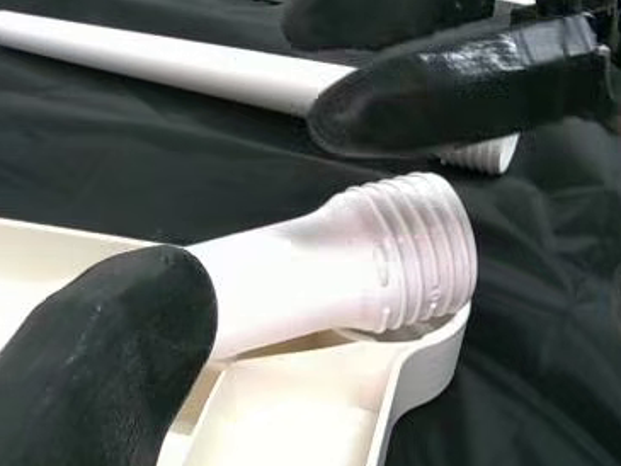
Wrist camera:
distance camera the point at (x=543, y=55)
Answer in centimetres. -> about 14.7 centimetres
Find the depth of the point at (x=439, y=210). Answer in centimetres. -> about 22.5 centimetres
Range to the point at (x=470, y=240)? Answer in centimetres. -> about 22.5 centimetres
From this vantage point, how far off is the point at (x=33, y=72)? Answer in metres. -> about 0.438 metres
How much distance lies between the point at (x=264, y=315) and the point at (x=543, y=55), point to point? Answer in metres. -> about 0.109 metres
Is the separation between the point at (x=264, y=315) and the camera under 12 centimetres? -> no
